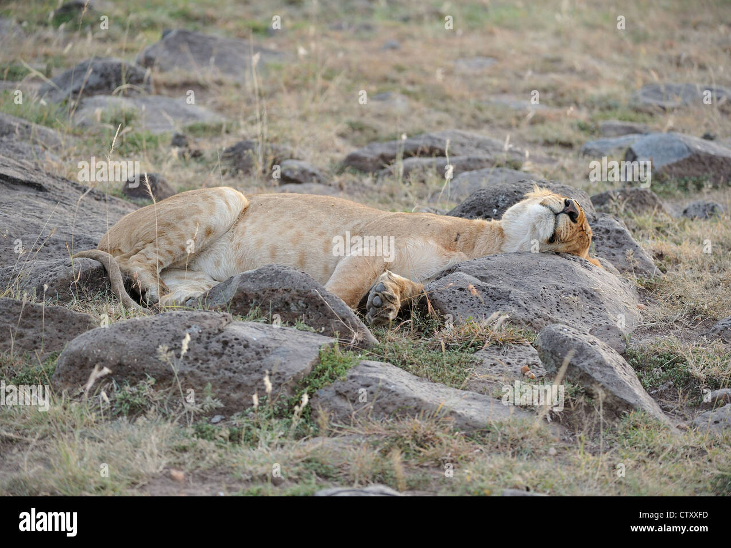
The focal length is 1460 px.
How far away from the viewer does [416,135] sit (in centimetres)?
2013

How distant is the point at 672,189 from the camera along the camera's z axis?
17.3 metres

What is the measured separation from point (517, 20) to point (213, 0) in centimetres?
709

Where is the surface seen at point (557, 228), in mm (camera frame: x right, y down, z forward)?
(1347, -318, 10205)

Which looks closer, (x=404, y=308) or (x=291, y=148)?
(x=404, y=308)

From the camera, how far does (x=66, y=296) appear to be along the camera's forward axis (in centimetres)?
925

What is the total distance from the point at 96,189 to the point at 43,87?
714 centimetres

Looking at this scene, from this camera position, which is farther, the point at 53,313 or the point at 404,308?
the point at 404,308

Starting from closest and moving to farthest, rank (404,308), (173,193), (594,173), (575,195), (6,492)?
(6,492), (404,308), (575,195), (173,193), (594,173)

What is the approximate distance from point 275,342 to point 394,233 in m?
3.04

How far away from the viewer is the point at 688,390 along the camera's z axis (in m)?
8.51

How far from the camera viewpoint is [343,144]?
19.8 meters

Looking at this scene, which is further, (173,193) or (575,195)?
(173,193)

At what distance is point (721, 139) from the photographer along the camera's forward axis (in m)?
20.7

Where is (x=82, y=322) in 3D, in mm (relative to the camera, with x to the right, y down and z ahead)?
(-1572, 268, 8092)

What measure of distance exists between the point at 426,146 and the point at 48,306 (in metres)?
11.2

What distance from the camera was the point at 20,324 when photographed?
7.94 m

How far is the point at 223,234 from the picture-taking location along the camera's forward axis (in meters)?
10.9

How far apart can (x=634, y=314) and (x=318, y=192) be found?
667cm

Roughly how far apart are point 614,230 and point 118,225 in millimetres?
4400

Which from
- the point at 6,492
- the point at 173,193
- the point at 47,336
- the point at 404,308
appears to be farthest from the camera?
the point at 173,193

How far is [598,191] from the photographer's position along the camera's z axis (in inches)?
676

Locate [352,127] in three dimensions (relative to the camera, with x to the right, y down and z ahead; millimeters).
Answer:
(-182, -2123, 21047)
